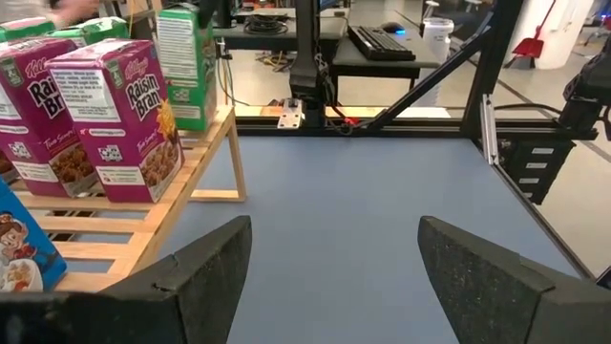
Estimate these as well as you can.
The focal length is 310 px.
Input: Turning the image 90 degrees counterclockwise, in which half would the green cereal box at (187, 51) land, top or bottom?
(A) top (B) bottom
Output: B
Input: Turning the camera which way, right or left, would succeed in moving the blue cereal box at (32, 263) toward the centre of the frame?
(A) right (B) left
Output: B
